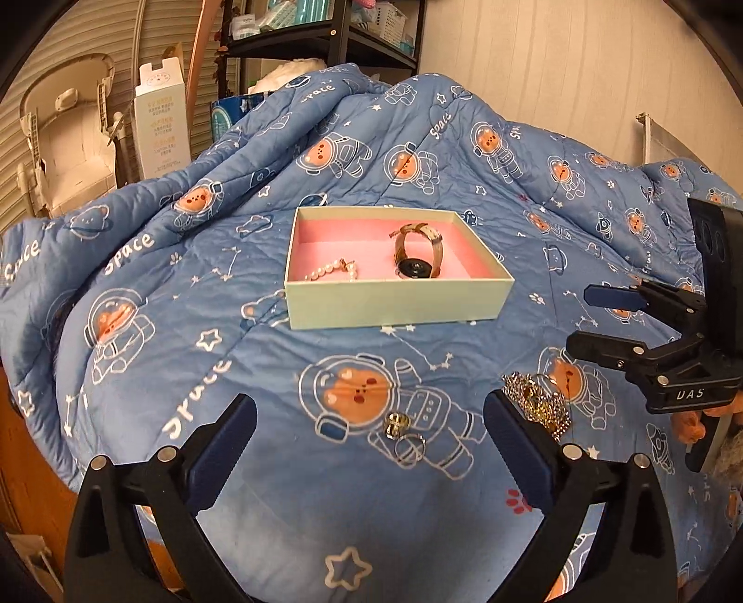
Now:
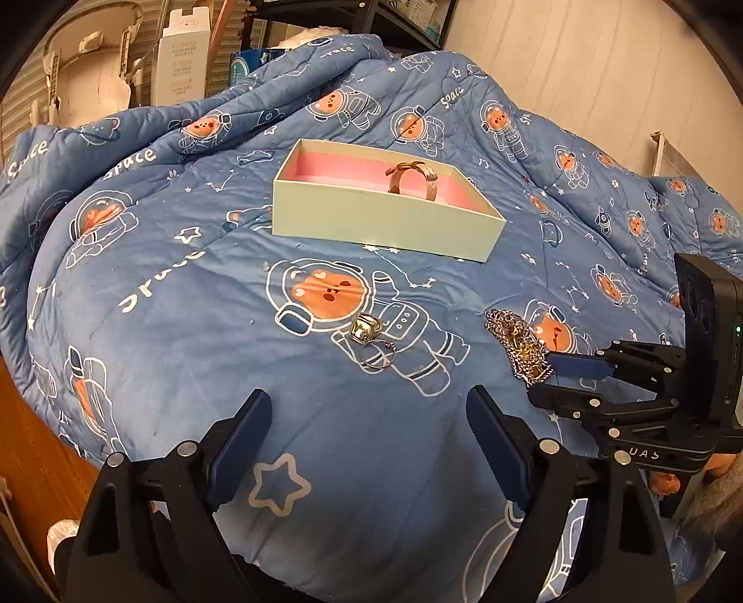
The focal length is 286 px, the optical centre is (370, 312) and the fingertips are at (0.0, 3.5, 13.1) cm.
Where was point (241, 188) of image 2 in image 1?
[249, 272]
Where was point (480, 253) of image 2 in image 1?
[492, 311]
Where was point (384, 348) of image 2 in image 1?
[415, 441]
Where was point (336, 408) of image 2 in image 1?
[384, 505]
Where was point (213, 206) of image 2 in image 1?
[226, 300]
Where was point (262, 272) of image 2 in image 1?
[293, 382]
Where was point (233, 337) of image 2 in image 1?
[283, 455]
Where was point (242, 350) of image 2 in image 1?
[293, 466]
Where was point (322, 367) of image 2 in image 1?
[365, 469]
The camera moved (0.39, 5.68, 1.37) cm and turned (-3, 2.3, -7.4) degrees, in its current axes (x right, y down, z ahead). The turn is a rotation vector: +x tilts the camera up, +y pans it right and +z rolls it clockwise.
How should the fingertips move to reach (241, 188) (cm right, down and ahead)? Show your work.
Match in image 1: (249, 272)
Lens distortion: too large to triangulate
Depth ≈ 25.6 cm
Right of the camera ≈ -13.5 cm
Down from the camera ≈ -13.0 cm
From the fingertips = (right, down, depth) - fingertips = (-13.5, -13.0, 25.6) - (0.0, 3.5, 13.1) = (-13.5, -16.5, 12.5) cm
Between the fingers? no
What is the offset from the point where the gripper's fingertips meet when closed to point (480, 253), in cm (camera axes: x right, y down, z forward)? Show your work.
Match in image 1: (492, 311)
Lens distortion: too large to triangulate
Depth ≈ 25.1 cm
Right of the camera ≈ 10.4 cm
Down from the camera ≈ -5.6 cm
From the fingertips = (right, down, depth) - fingertips = (10.4, -5.6, 25.1) - (0.0, 3.5, 13.1) = (10.4, -9.1, 12.0) cm
Between the fingers? no
